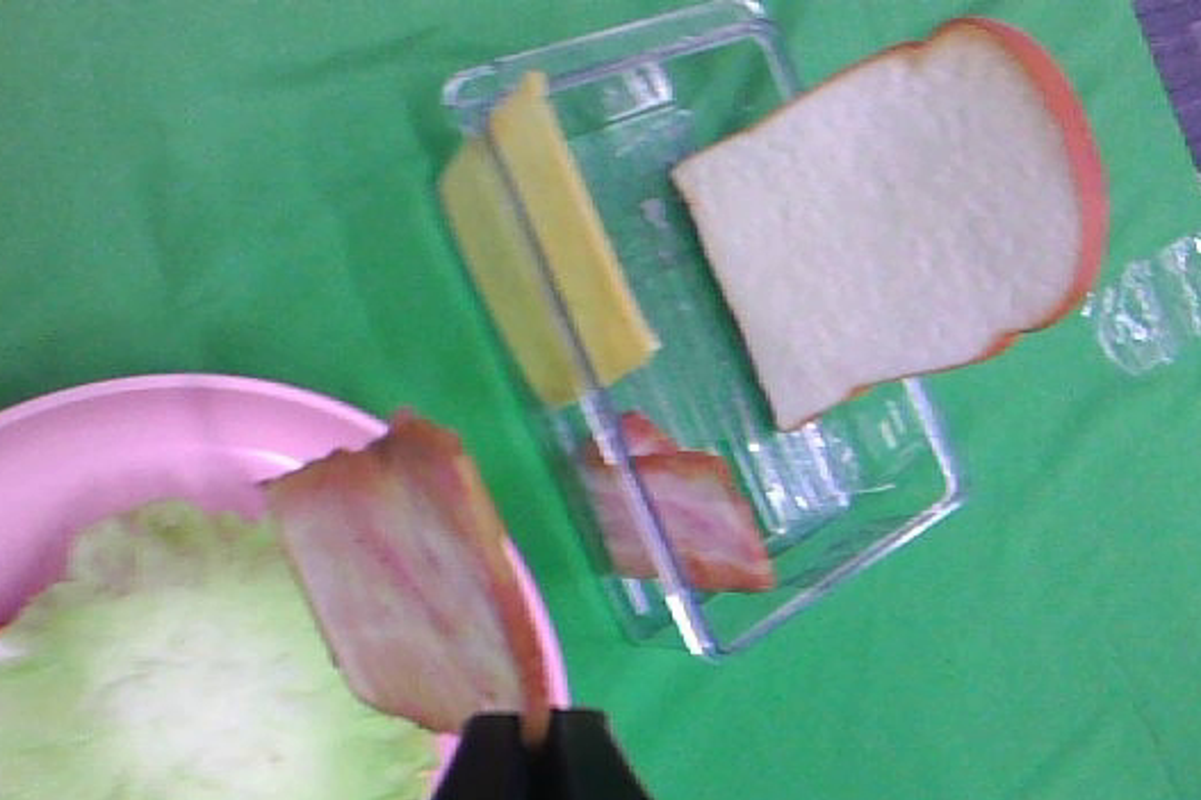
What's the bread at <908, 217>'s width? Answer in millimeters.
136 millimeters.

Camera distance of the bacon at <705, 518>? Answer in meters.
0.315 meters.

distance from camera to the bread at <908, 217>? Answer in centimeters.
35.6 centimeters.

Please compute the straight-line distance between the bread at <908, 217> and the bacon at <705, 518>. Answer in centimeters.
12.4 centimeters.

